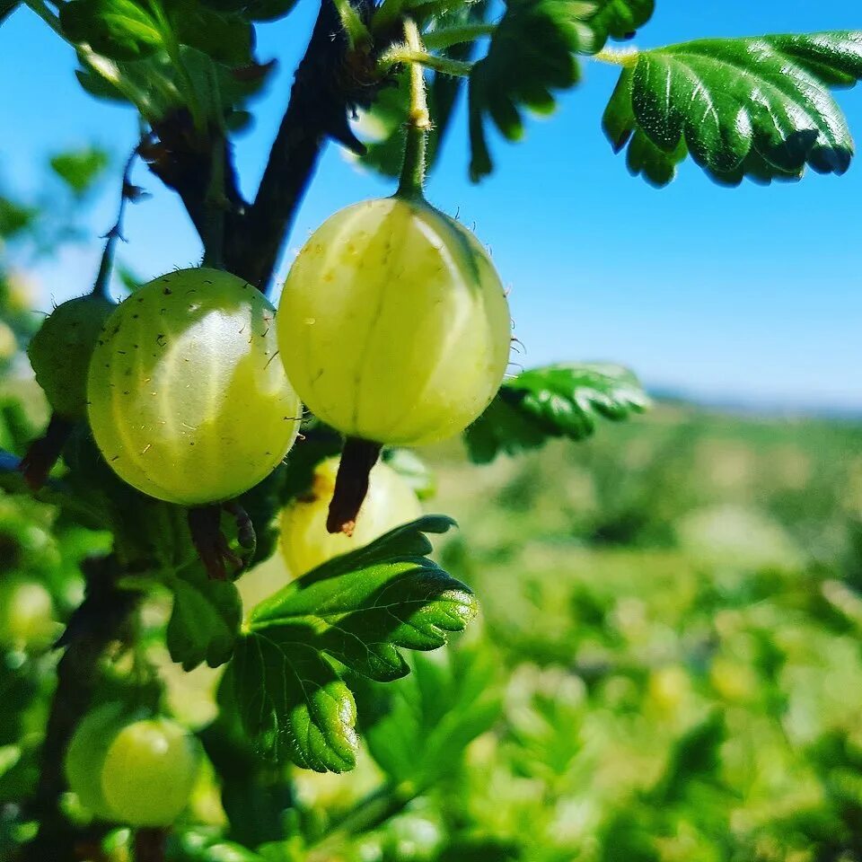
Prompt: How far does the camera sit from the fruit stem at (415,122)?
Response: About 10.1 cm.

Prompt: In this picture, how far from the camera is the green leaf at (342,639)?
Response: About 10.9 cm.

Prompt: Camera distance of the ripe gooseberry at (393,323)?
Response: About 9.5 cm.

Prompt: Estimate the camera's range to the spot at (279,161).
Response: About 11.8 cm.

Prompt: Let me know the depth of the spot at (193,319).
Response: About 10.2 cm.

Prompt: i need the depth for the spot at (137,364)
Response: About 10.1 cm.

